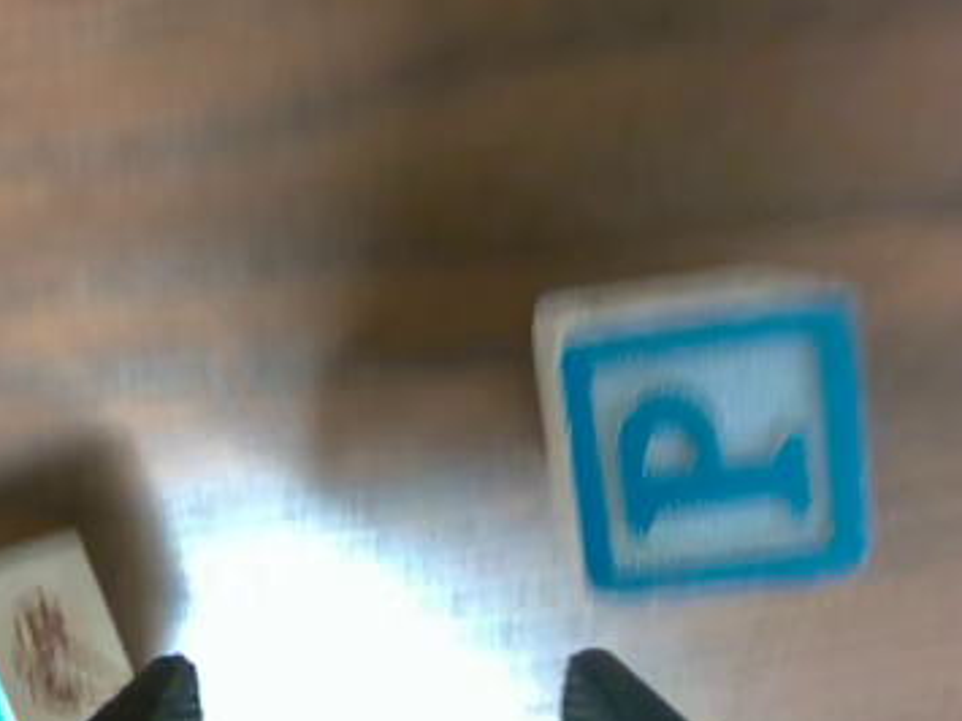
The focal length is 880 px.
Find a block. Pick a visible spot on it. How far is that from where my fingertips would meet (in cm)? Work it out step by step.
Where the fingertips would meet: pixel (369, 720), depth ≈ 9.5 cm
Block: pixel (695, 369), depth ≈ 8.9 cm
Ahead = object depth - fingertip depth = 8.9 - 9.5 = -0.6 cm
Right of the fingertips ≈ 3.3 cm
Down from the fingertips ≈ -3.8 cm
Straight-line distance = √(ahead² + right² + down²) = √((-0.6)² + 3.3² + (-3.8)²) = 5.1 cm
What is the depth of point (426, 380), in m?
0.12
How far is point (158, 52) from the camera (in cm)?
11.9
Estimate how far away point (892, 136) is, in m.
0.11
